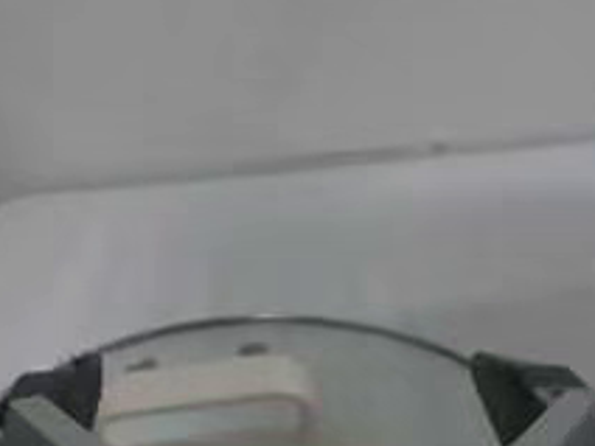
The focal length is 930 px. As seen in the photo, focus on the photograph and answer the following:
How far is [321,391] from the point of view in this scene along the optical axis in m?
0.42

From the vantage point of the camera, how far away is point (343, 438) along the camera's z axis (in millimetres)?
390

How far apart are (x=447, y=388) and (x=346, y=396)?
1.74 inches

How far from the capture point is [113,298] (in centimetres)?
52.0

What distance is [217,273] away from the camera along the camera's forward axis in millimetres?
536

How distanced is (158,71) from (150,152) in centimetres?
6.2

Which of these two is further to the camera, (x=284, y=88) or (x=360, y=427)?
(x=284, y=88)

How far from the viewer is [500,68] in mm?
640

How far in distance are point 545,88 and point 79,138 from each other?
0.33 m

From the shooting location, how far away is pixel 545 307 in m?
0.48

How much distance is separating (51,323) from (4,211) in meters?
0.17

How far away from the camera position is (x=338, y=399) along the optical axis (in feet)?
1.36

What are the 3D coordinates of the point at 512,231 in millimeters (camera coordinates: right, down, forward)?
(125, 4, 551)

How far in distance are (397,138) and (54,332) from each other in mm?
287

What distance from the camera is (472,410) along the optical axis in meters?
0.40

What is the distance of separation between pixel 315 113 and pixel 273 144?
1.49 inches

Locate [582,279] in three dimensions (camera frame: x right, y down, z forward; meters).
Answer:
(0.148, 0.028, 0.495)

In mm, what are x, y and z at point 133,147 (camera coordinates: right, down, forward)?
(-120, -55, 660)

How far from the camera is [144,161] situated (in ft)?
2.18
